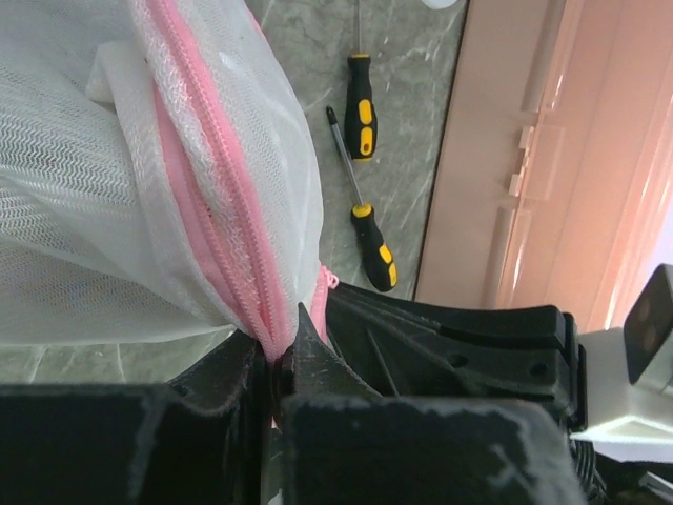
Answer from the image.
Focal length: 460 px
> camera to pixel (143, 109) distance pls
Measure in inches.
4.1 in.
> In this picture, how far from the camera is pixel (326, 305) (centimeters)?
22.9 cm.
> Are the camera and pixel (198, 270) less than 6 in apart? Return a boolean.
True
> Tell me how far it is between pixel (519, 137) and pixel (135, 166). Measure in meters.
0.428 m.
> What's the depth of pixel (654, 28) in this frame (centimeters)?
39.7 cm.
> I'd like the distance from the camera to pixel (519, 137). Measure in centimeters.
45.5 cm.
